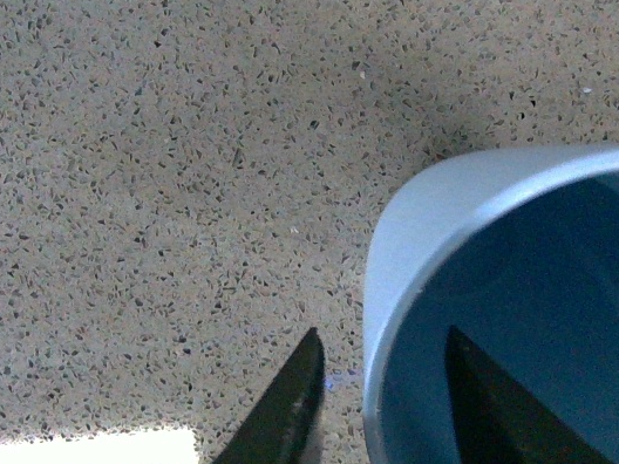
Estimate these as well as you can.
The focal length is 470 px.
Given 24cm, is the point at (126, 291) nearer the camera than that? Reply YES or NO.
YES
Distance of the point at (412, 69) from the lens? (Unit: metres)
0.169m, roughly.
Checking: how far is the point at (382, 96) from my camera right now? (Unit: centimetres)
17.0cm, roughly.
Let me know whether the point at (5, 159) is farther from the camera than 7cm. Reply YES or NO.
YES
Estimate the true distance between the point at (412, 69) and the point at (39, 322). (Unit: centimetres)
My estimate is 16.5cm.
